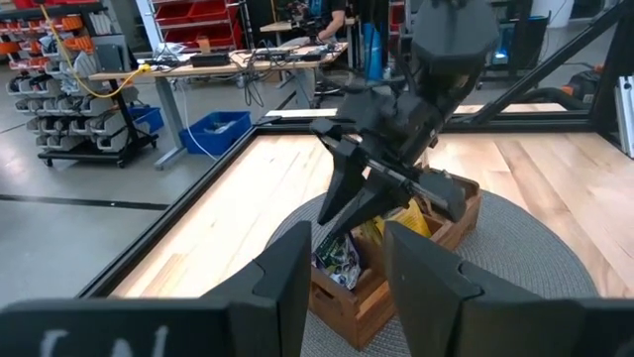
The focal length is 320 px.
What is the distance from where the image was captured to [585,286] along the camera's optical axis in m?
0.331

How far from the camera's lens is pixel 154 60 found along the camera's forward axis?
2.352 metres

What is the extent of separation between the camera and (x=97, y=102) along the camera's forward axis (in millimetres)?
2543

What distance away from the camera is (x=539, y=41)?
331.4 centimetres

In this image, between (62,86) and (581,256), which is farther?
(62,86)

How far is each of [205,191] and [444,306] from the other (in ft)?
1.851

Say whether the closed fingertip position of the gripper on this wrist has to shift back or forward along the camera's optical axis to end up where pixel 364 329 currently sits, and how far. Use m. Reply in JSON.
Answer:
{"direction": "forward", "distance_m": 0.179}

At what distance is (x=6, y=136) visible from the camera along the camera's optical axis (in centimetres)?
382.5

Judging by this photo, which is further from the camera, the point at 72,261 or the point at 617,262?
the point at 72,261

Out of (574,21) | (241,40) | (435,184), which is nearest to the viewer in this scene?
(435,184)

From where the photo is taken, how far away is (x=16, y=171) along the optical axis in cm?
294.6

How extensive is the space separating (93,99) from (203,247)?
272.8 centimetres

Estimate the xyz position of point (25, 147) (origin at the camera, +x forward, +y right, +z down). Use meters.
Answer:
(3.454, -3.204, -0.370)

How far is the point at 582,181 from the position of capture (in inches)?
19.33

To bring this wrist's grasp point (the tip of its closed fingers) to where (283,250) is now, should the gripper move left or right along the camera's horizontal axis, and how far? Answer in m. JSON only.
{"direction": "left", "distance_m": 0.019}

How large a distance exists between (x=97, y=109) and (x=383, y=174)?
116.95 inches

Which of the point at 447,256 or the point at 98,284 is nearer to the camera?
the point at 447,256

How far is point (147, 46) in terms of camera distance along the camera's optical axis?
4.765m

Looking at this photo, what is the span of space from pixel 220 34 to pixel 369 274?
4.654 meters

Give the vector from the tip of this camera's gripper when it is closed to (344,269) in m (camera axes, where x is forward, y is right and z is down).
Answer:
(0.221, 0.015, 0.071)

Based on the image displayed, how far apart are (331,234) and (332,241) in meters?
0.011

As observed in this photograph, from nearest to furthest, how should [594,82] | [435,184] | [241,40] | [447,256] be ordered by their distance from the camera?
[447,256] → [435,184] → [594,82] → [241,40]

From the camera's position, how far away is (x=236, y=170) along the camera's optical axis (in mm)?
643

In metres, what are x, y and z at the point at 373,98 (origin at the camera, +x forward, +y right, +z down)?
(0.278, 0.047, -0.072)

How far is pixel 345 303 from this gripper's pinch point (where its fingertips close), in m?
0.188

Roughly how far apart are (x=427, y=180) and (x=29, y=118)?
3921 mm

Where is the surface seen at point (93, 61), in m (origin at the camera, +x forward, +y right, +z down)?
(2.371, -1.690, -0.891)
